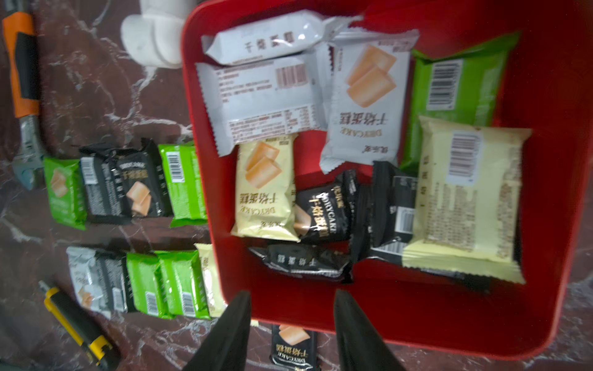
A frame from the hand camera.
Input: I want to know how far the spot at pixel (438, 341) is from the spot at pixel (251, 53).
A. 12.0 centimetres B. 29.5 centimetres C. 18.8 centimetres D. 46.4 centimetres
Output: C.
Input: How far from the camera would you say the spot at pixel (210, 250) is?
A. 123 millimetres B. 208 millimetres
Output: B.
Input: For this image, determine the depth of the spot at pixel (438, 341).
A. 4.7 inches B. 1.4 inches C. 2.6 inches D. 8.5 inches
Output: A.
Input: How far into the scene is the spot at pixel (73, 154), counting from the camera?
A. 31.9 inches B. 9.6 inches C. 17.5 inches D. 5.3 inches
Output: B.
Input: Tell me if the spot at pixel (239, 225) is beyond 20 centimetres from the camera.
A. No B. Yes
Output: A.
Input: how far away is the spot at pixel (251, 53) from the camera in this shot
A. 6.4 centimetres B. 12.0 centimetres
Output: B.
